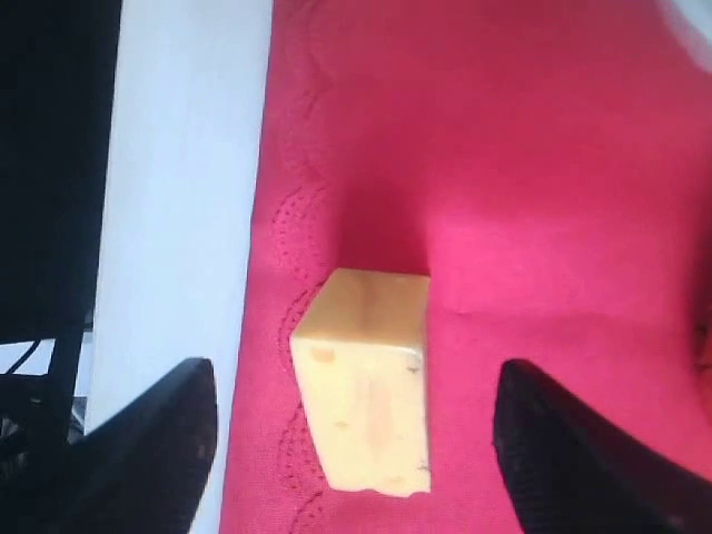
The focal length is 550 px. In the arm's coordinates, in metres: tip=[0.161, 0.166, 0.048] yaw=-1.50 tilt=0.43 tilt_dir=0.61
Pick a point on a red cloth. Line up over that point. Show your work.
Red cloth: at (510, 149)
Where the gripper would land: (377, 376)
Gap right in the picture ≈ 0.035 m
Gap up in the picture ≈ 0.066 m
Picture right, in the arm's axes = (cos(yaw), sin(yaw)) = (cos(-1.50), sin(-1.50)) = (0.071, -0.997)
Picture up, in the arm's axes = (-sin(yaw), cos(yaw)) = (0.997, 0.071)
Move = gap right × picture right + gap up × picture up = 0.035 × (0.071, -0.997) + 0.066 × (0.997, 0.071) = (0.068, -0.030) m
Goal = tip + move = (0.161, 0.166) + (0.068, -0.030) = (0.229, 0.136) m
Distance to move = √(0.068² + (-0.030)²) = 0.074 m
Lined up before the move (within 0.02 m)? 0.074 ≥ 0.02, so no
